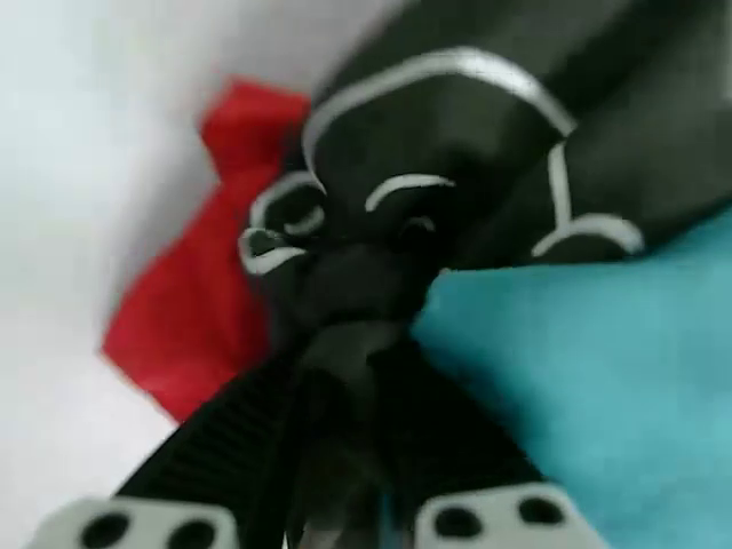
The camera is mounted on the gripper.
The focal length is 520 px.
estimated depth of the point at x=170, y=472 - 3.3 in
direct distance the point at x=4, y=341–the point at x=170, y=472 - 5.9 in
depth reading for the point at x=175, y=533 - 2.8 in
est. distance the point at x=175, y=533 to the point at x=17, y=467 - 7.0 in
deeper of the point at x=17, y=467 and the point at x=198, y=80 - the point at x=17, y=467
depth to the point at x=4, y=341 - 7.6 in
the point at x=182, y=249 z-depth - 7.2 in
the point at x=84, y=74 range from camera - 6.7 in
